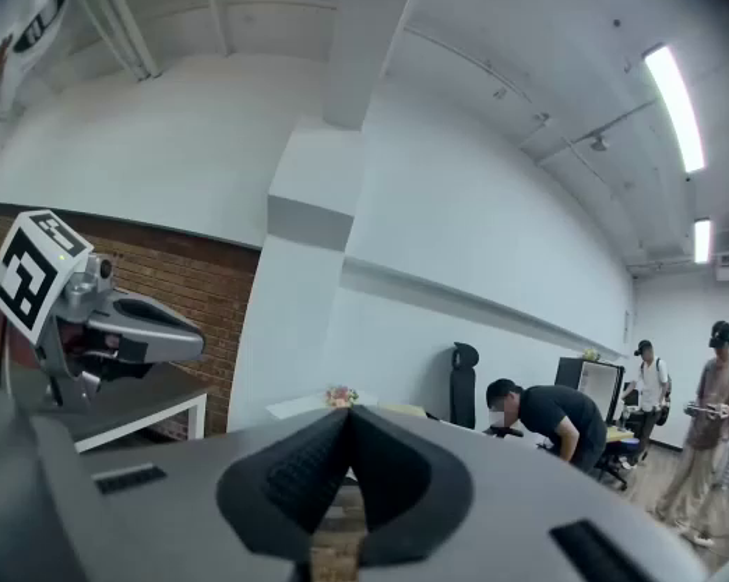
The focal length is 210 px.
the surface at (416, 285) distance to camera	53.9 inches
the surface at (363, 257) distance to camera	43.8 inches
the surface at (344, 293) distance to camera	48.4 inches
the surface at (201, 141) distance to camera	37.0 inches
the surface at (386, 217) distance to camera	46.1 inches
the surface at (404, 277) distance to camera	51.0 inches
